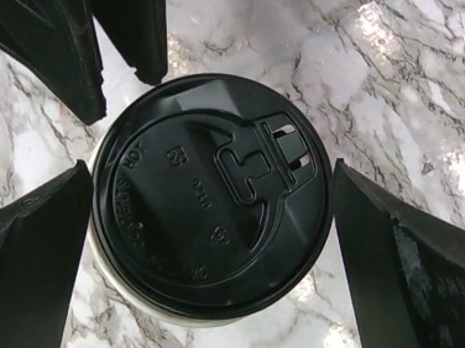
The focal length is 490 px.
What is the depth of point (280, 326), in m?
0.284
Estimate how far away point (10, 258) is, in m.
0.095
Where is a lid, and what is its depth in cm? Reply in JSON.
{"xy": [214, 168], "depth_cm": 17.1}
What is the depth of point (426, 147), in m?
0.260
